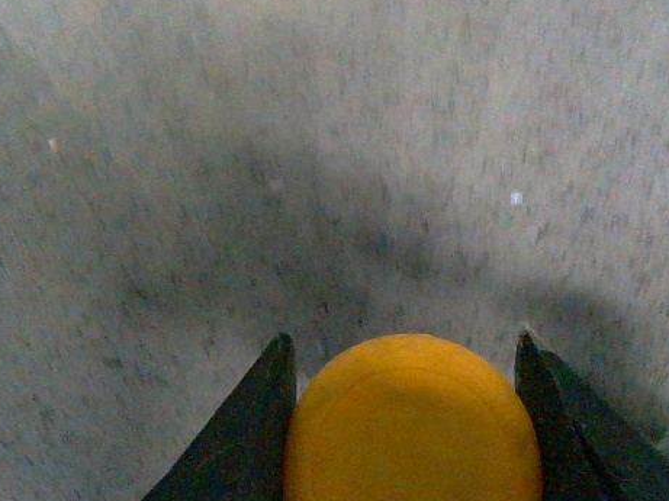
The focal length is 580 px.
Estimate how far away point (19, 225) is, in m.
0.225
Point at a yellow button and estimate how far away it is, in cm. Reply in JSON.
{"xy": [414, 468], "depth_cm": 7.9}
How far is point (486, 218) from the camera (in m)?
0.215
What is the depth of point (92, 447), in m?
0.191
